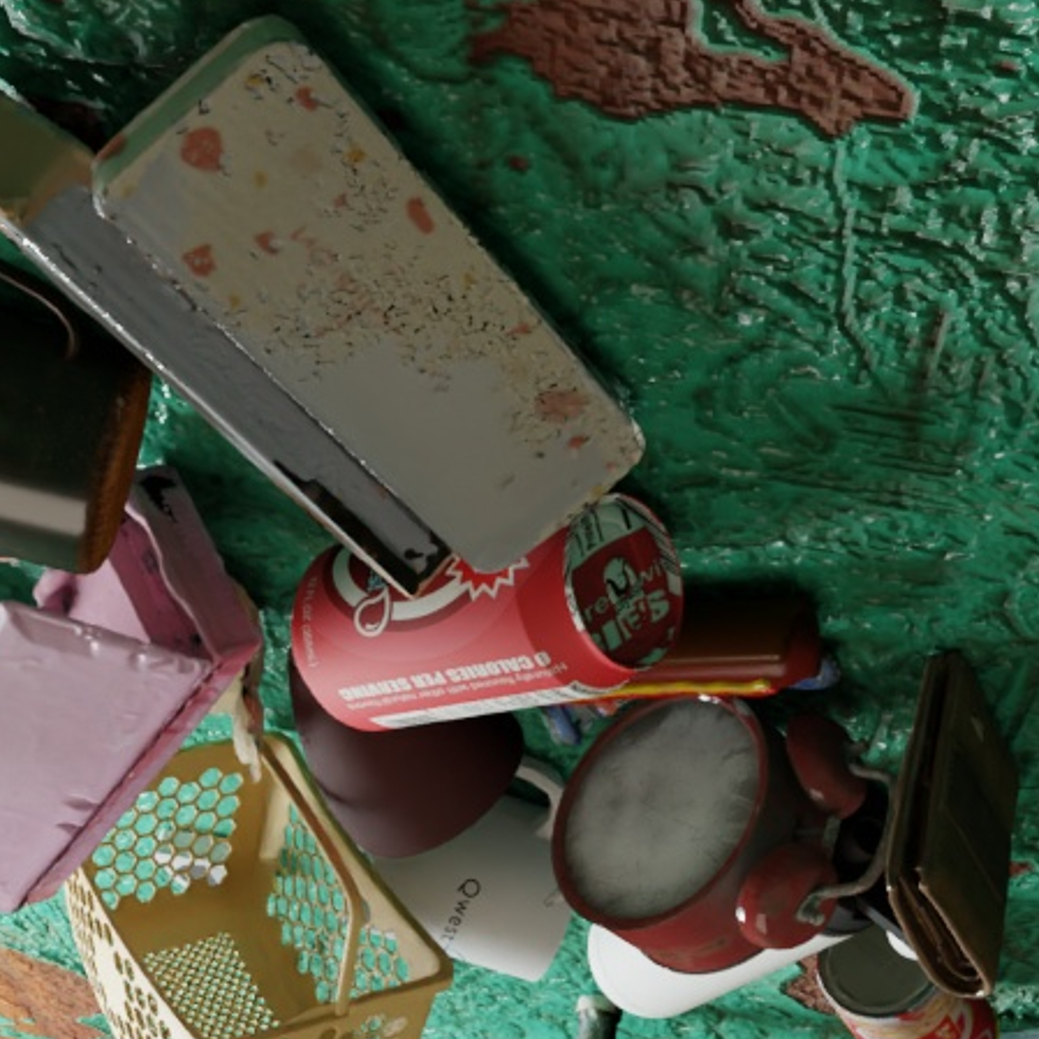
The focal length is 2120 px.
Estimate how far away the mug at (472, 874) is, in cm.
101.6
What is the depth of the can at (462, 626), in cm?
77.9
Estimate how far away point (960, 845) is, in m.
0.809
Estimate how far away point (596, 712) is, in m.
0.846
